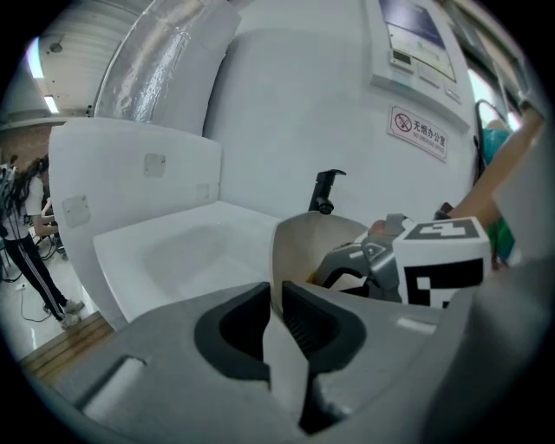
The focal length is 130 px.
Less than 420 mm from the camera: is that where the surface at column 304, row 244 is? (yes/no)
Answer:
Yes
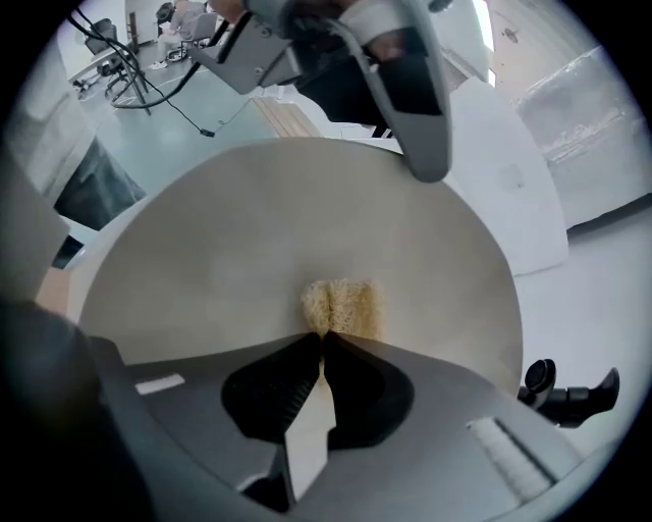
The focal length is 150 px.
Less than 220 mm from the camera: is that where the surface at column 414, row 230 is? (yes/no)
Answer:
Yes
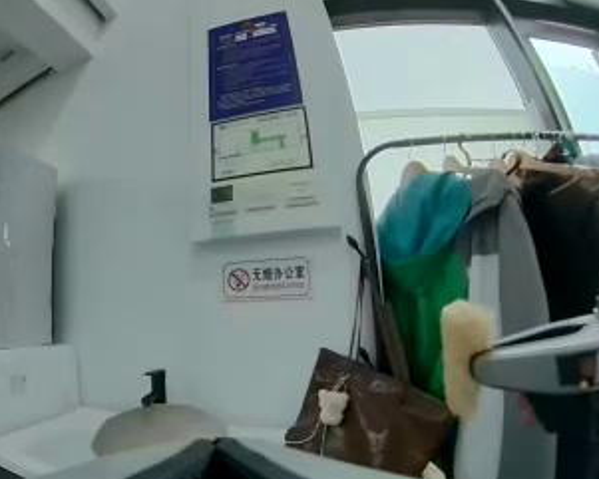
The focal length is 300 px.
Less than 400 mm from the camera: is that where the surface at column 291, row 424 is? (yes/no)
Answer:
No
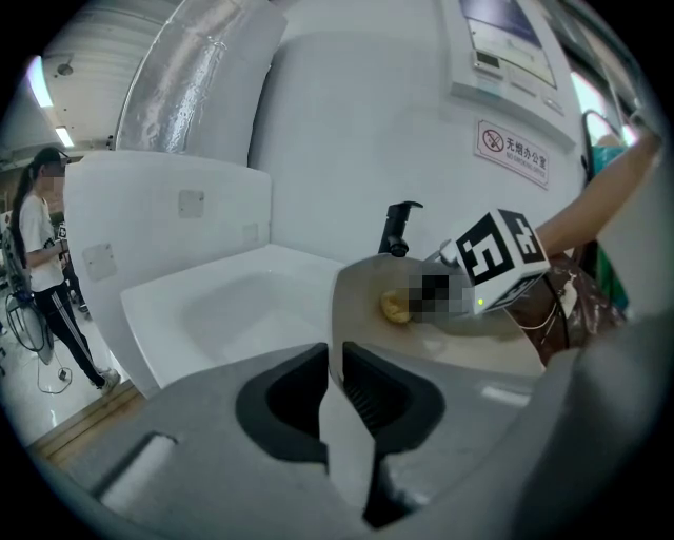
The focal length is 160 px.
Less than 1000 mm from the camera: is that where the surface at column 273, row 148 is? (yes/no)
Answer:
Yes
